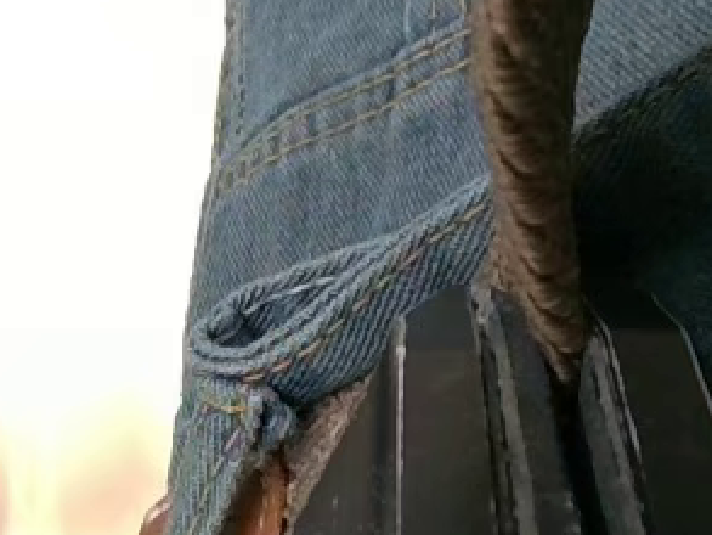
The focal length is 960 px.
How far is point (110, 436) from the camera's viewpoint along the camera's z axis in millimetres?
246

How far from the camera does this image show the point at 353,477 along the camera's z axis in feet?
0.220

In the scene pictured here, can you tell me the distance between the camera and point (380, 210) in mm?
146

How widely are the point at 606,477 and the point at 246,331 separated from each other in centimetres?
8.2

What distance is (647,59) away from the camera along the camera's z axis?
0.372ft

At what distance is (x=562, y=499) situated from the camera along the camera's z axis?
63mm

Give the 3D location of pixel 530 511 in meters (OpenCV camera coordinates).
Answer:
(0.012, 0.016, 0.062)

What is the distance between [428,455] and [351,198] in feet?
0.306

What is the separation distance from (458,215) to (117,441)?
6.27 inches

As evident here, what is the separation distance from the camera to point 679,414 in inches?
2.66

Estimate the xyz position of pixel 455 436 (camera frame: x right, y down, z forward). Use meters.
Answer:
(0.007, 0.012, 0.067)

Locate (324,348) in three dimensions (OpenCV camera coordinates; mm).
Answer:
(-4, 10, 121)

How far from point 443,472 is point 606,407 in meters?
0.014

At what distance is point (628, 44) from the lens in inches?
4.63

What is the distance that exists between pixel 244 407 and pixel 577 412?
61 millimetres

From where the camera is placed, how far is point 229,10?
0.238m

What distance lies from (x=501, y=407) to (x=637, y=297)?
0.021 m

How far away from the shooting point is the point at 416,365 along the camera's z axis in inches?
2.84
